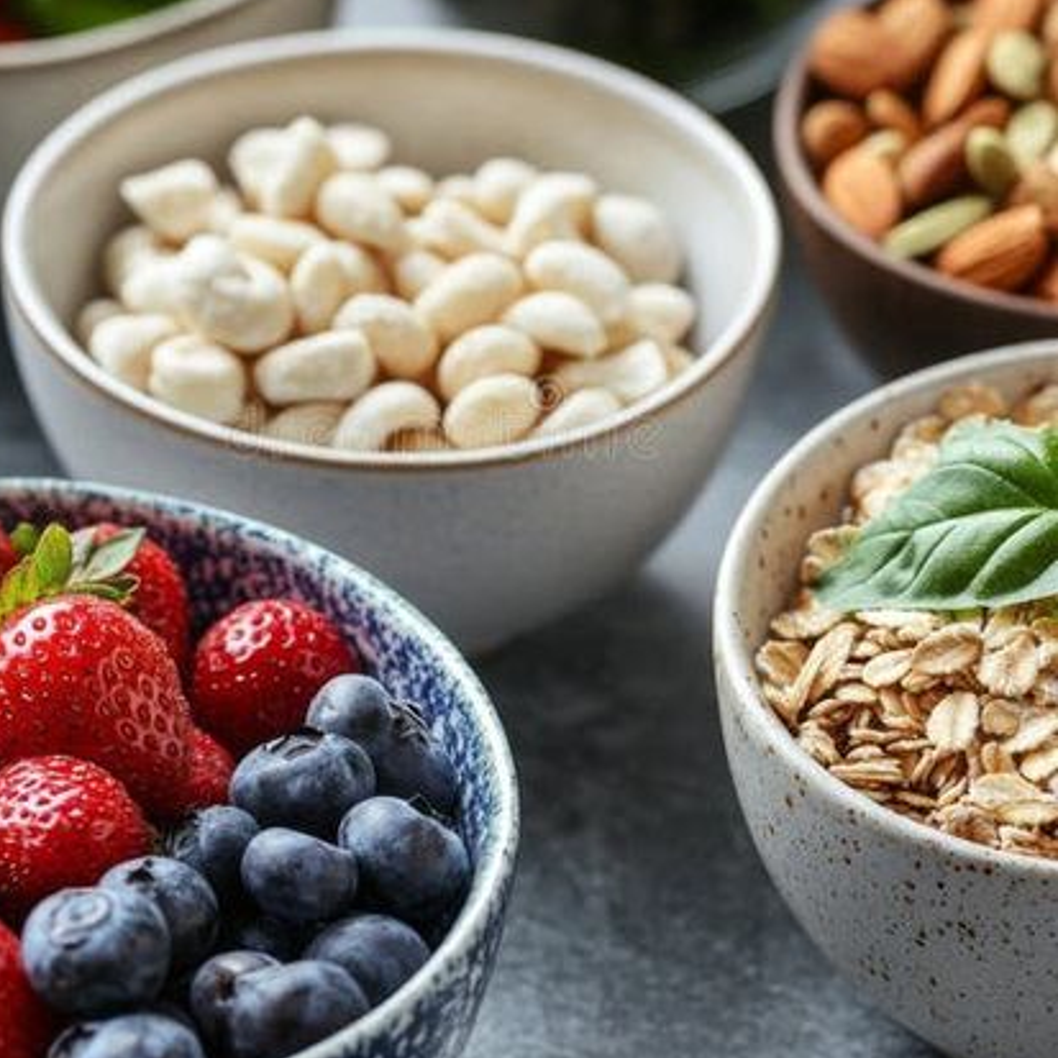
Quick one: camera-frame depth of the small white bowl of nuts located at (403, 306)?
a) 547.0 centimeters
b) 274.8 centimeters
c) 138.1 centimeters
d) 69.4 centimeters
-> d)
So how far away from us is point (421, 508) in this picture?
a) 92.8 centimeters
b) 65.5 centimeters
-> b)
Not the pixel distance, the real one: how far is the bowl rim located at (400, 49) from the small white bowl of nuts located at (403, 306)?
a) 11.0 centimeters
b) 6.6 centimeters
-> b)
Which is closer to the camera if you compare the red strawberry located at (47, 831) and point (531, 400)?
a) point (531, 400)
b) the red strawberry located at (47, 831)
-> b)
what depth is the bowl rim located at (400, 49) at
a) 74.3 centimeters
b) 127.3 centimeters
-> a)
